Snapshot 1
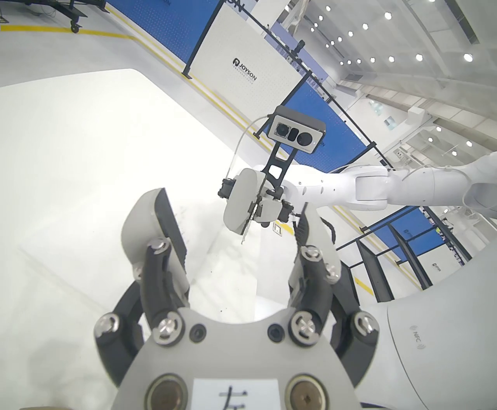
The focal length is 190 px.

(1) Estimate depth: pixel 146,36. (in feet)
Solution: ~9.6 ft
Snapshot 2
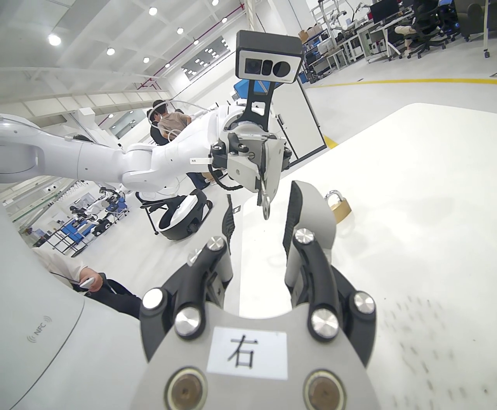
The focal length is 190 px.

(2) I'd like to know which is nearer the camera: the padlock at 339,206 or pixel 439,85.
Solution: The padlock at 339,206
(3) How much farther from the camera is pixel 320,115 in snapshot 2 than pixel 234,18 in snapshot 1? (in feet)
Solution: 3.2 ft
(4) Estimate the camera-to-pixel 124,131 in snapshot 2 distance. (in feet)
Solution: ~20.8 ft
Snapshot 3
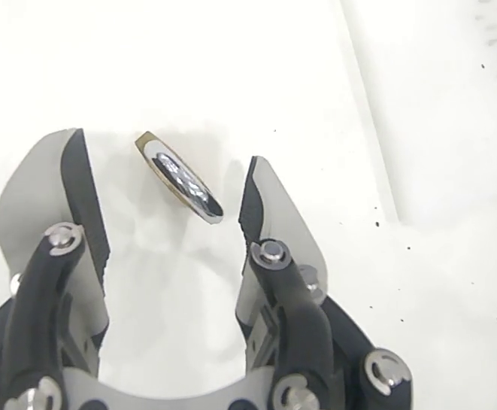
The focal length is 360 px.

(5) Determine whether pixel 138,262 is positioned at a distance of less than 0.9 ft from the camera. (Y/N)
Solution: Y
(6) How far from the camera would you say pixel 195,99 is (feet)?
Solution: ~0.5 ft
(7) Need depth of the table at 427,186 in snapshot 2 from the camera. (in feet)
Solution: ~1.0 ft
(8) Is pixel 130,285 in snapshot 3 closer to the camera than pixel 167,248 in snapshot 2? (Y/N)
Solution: Y
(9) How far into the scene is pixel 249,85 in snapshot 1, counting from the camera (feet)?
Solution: ~10.1 ft
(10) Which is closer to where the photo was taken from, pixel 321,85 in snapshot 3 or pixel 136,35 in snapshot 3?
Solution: Pixel 136,35 in snapshot 3
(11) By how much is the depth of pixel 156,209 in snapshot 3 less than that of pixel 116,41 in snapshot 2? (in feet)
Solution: 13.0 ft
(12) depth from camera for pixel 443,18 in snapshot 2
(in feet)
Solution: ~9.3 ft
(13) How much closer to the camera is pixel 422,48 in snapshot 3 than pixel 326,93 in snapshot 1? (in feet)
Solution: 8.8 ft
